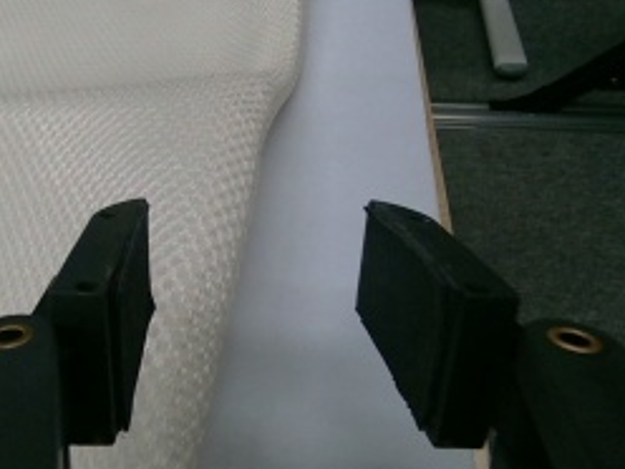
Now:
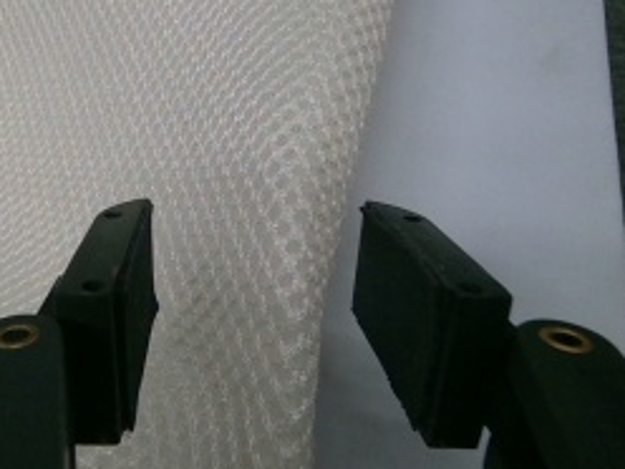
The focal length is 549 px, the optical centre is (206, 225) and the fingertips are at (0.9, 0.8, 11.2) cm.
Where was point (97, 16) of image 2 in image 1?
[3, 184]
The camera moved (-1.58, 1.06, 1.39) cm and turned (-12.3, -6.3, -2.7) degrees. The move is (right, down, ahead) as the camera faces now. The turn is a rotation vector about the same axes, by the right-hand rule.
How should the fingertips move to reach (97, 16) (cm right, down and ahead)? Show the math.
Match in image 1: (3, 184)
Lens distortion: small
Corrected for the turn = (3, 184) rotated by (12.3, 6.3, 2.7) degrees = (67, 57)
Parallax in y = 57 - 16 = 41 px
Pixels from centre = 57 - 225 = -168 px
Depth = (focal length * move down - pixels from centre * move ahead) / parallax = (549 * 1.06 - (-168) * 1.39) / 41 = (581.94 - (-233.52)) / 41 = 815.46 / 41 = 19.9 cm
Right of the camera = (x - centre x) * depth / focal length = (97 - 206) * 19.9 / 549 = -4.0 cm
Down from the camera = (y - centre y) * depth / focal length = (16 - 225) * 19.9 / 549 = -7.6 cm
Offset = (right, down, depth) - fingertips = (-4.0, -7.6, 19.9) - (0.9, 0.8, 11.2) = (-4.9, -8.4, 8.7) cm
Between the fingers? no
